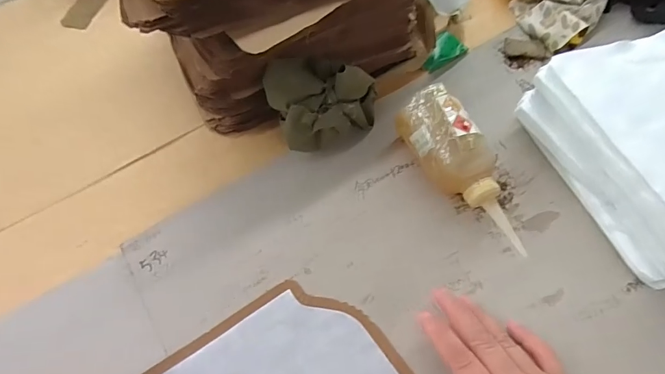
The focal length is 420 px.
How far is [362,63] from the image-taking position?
1.513ft

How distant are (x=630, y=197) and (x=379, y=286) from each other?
0.218 metres

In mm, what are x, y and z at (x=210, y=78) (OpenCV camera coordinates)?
(-116, -103, 398)

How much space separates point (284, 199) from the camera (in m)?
0.416

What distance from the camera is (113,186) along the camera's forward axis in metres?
0.417

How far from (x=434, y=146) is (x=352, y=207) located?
9.7 cm

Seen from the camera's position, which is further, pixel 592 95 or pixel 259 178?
pixel 259 178

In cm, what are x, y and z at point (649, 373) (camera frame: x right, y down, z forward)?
(24.5, 14.4, 32.3)

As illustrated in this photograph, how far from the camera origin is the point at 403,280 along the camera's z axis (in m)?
0.369

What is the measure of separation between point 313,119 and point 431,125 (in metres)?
0.111

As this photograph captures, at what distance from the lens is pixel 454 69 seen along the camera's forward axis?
19.65 inches

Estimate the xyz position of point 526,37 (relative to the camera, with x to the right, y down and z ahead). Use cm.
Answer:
(24.0, -18.5, 51.6)

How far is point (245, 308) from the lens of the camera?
361mm

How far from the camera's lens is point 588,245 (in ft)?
1.225

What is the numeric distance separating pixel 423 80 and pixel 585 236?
0.237 metres

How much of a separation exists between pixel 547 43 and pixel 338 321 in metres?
0.408

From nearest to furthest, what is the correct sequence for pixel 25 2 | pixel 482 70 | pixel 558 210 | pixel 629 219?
1. pixel 629 219
2. pixel 558 210
3. pixel 482 70
4. pixel 25 2

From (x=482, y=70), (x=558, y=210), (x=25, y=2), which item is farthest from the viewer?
(x=25, y=2)

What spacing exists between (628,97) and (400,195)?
0.218m

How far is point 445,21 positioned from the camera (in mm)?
519

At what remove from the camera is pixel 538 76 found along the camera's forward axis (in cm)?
39.6

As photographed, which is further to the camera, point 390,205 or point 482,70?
point 482,70

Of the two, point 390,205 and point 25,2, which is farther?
point 25,2
